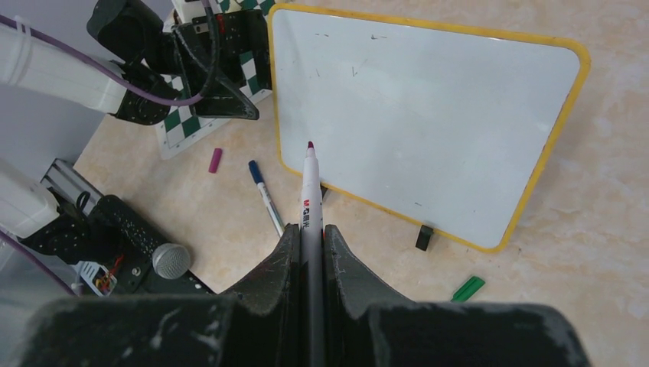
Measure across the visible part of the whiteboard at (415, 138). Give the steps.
True span ~ 20.6 cm
Endpoints: (405, 218), (431, 23)
Span in pixels = sqrt((431 - 405)**2 + (218 - 23)**2) = 197 px
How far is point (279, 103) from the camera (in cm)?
41.3
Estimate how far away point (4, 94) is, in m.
0.61
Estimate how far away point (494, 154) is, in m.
0.29
